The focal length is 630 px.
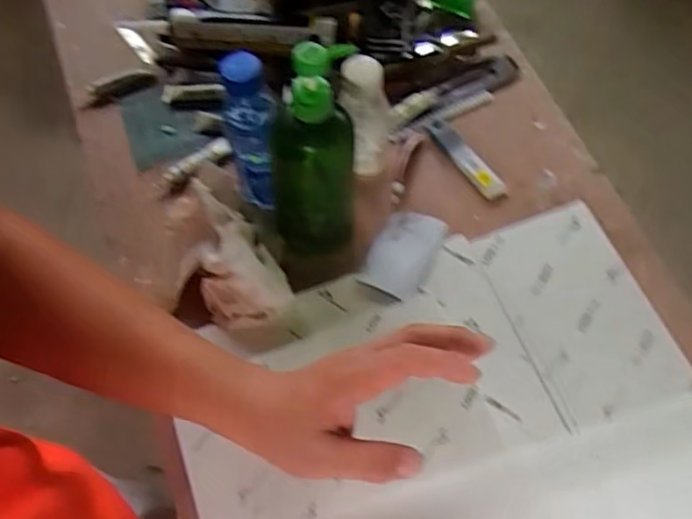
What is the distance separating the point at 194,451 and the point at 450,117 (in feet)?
1.75

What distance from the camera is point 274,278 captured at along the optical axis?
672 mm

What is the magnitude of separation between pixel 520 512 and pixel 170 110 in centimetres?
70.7

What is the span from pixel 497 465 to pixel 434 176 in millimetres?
399

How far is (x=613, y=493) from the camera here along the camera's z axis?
0.50 metres

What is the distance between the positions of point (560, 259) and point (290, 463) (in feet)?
1.48

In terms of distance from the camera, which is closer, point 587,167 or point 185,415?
point 185,415

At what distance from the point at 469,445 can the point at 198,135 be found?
0.54 metres

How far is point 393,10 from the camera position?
35.19 inches

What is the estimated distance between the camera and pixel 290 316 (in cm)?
68.1

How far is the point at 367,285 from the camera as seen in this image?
2.314 feet

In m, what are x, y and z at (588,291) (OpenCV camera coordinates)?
(0.272, 0.036, 0.699)

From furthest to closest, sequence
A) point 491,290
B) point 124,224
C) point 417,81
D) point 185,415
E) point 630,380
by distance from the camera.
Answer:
point 417,81 > point 124,224 > point 491,290 > point 630,380 > point 185,415

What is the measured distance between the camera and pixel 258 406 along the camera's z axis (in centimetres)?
41.0

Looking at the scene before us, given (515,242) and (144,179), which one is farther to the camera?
(144,179)

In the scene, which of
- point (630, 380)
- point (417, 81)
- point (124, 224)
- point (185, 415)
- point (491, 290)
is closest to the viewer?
point (185, 415)

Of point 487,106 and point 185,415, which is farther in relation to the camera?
point 487,106

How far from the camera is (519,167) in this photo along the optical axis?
31.97 inches

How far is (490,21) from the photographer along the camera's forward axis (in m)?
0.95

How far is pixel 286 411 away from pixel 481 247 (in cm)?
40.0

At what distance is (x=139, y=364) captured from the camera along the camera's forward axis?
0.42 metres

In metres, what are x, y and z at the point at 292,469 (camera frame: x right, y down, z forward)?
(-0.034, 0.135, 0.397)

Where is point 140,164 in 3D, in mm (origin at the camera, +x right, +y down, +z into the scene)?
(-272, -126, 843)
